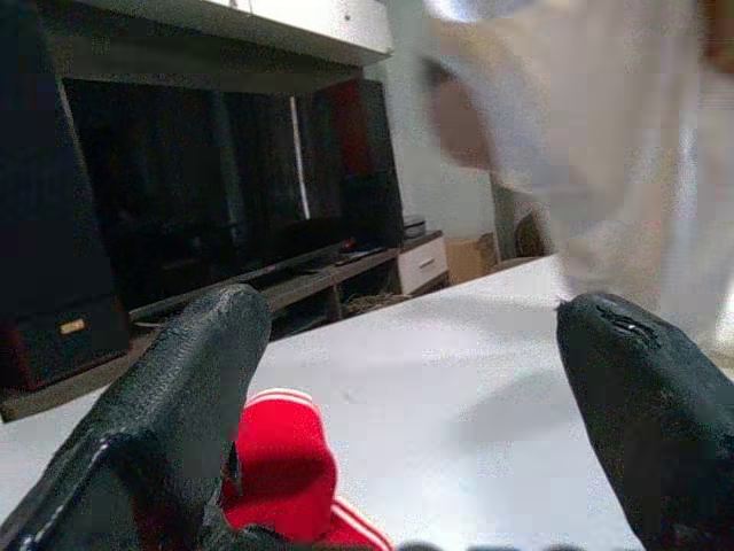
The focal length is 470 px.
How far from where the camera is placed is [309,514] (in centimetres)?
19.5

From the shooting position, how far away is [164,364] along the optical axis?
6.7 centimetres

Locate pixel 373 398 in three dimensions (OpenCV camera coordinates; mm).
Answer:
(1, 126, 456)

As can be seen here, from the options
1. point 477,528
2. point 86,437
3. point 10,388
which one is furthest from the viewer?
point 10,388

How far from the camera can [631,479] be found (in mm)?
73

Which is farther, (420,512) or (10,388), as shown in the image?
(10,388)

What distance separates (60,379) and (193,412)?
113.9 centimetres

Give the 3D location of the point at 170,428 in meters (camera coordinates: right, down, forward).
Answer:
(-0.027, 0.021, 0.061)

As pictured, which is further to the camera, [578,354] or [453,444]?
[453,444]

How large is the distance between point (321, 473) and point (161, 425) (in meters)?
0.15

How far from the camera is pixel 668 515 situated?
0.07 meters

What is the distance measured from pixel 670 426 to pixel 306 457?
15.4cm

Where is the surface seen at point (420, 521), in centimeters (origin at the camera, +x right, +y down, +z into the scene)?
(2.7, 14.2, 26.1)

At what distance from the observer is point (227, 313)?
0.08 meters

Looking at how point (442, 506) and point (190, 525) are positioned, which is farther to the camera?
point (442, 506)

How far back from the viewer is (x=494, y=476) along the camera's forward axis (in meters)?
0.28

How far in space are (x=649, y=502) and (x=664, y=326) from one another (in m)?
0.03

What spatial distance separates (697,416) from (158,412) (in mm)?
72

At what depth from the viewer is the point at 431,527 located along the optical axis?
254mm

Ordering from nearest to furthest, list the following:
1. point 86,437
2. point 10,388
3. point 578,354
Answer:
1. point 86,437
2. point 578,354
3. point 10,388

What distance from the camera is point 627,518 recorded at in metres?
0.07

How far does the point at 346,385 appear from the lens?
504 millimetres
